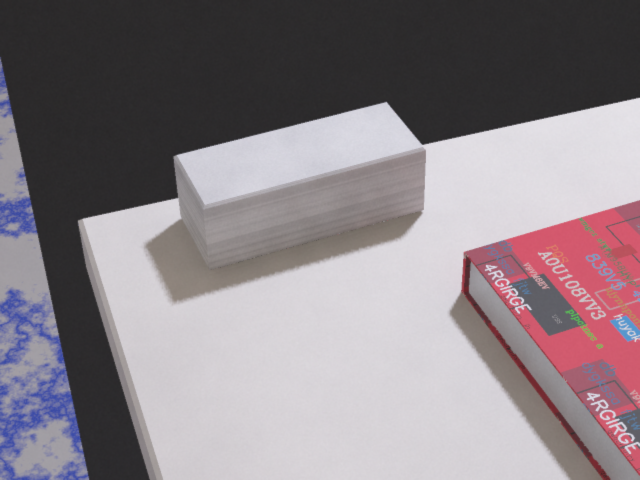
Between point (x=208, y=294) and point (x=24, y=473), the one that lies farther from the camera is point (x=24, y=473).
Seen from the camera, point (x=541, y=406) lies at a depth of 45.8 cm.
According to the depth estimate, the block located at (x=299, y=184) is 50.9 cm from the camera.
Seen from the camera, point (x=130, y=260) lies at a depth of 52.5 cm.
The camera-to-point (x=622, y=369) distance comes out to 44.1 cm.
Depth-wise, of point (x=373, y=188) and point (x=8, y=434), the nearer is point (x=373, y=188).
